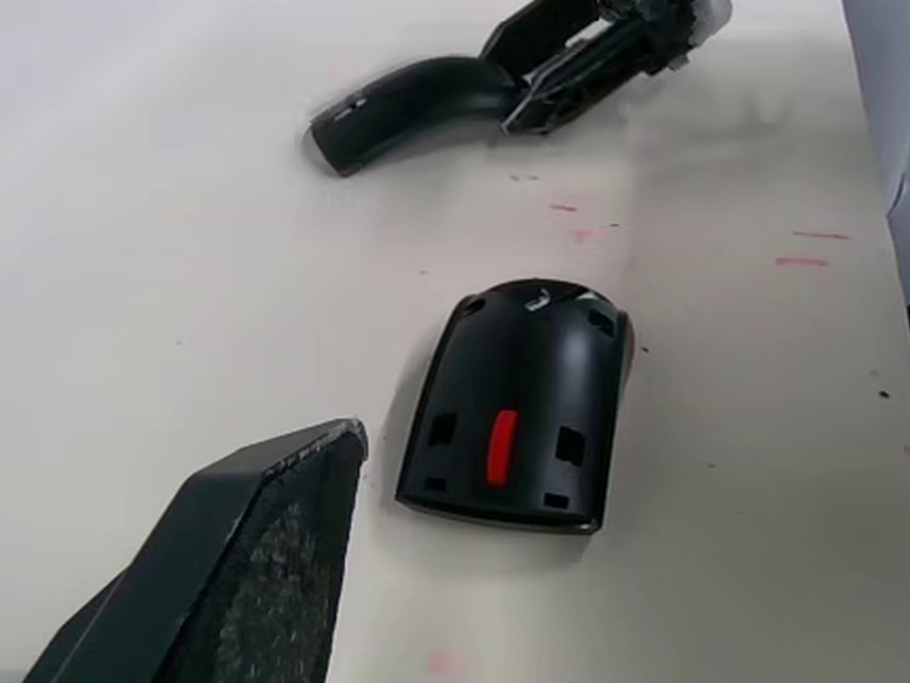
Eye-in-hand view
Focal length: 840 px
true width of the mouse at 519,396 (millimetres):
60
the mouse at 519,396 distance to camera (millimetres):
240
